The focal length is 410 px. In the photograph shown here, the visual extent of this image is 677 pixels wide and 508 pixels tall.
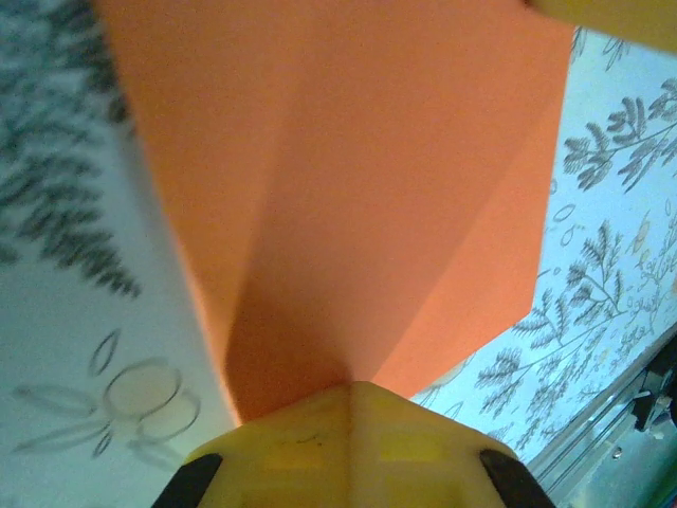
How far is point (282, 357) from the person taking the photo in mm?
78

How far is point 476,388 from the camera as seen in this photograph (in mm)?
133

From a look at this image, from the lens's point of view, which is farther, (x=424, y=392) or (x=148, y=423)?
(x=424, y=392)

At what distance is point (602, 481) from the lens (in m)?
0.339

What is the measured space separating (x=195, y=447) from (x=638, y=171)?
0.539ft

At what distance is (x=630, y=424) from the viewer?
0.998ft

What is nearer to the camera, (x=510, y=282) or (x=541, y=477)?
(x=510, y=282)

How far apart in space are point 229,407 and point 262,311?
2.0 centimetres

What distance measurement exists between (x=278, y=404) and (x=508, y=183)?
74 millimetres

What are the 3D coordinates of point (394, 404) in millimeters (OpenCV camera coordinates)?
(10, 29, 80)

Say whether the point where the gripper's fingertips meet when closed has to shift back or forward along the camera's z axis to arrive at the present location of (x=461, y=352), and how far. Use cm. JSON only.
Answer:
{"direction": "forward", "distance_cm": 2.4}

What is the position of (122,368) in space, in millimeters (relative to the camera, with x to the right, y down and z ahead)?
(-32, 17, 60)

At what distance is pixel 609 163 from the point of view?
13.0 centimetres

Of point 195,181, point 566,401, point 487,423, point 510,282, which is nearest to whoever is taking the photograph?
point 195,181

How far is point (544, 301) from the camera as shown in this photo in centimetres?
13.9

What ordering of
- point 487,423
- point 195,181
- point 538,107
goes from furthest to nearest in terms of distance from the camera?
point 487,423
point 538,107
point 195,181

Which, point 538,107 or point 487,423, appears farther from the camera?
point 487,423

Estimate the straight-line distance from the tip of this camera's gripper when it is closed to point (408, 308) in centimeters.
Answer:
2.6

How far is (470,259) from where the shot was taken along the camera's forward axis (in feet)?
0.337

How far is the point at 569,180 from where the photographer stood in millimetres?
118

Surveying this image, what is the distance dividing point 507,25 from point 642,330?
0.229 m

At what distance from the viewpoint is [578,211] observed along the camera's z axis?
5.08 inches

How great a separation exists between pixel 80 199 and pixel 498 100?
79 mm

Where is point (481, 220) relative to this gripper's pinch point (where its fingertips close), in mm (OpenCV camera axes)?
(32, -43, 6)

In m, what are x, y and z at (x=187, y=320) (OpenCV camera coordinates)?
(-0.024, 0.010, 0.063)

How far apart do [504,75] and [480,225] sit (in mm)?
34

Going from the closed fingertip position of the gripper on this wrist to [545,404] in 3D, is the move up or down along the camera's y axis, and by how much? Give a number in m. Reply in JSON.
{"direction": "down", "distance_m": 0.032}
